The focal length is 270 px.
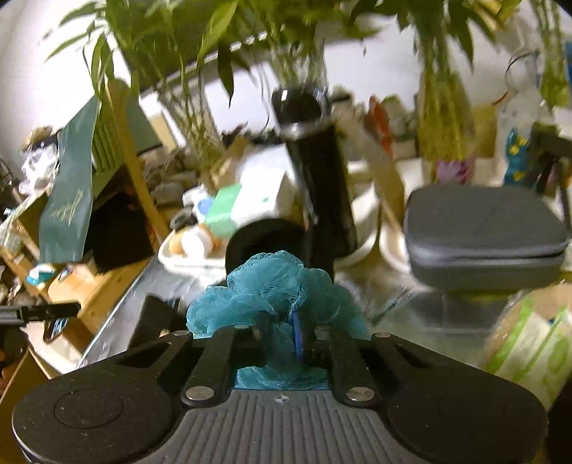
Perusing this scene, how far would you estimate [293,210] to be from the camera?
1.410 ft

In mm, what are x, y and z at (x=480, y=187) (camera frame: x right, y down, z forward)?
(262, -64, 299)

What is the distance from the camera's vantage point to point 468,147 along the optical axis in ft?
1.191

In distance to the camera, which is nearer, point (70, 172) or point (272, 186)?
point (272, 186)

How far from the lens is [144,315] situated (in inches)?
10.91

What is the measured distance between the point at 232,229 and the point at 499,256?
37.2 centimetres

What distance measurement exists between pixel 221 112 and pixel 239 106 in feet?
0.302

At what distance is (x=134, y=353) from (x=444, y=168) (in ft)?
1.506

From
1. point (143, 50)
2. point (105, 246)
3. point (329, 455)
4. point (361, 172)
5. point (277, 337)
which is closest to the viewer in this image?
point (329, 455)

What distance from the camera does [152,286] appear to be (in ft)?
1.585

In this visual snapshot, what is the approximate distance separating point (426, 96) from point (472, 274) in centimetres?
28.8

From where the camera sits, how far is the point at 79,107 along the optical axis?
3.903ft

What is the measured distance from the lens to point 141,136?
77.8 cm

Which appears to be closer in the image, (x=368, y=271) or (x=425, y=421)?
(x=425, y=421)

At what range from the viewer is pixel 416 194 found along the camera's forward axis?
335mm

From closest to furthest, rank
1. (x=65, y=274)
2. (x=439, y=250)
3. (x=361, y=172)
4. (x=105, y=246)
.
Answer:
1. (x=439, y=250)
2. (x=361, y=172)
3. (x=105, y=246)
4. (x=65, y=274)

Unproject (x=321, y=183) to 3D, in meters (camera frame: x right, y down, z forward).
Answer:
(0.042, -0.059, 0.325)

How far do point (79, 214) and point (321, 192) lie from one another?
66.9 centimetres

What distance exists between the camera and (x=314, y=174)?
0.320 m

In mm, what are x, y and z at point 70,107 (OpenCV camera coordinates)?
(-1351, -827, 1203)

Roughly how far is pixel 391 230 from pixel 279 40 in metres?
0.326

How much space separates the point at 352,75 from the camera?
81.3 centimetres

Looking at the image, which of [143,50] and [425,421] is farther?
[143,50]
